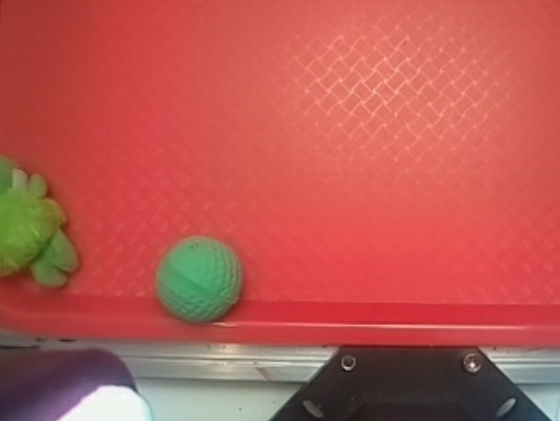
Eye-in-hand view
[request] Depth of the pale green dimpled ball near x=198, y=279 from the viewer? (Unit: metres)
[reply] 0.282 m
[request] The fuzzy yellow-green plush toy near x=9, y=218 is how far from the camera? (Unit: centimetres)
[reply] 29.9 cm
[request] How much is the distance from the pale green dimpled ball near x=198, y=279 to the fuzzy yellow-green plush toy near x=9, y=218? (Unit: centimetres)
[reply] 10.6 cm
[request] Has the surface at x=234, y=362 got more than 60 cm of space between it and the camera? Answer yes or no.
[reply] no
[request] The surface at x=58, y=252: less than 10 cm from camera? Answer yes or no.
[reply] no
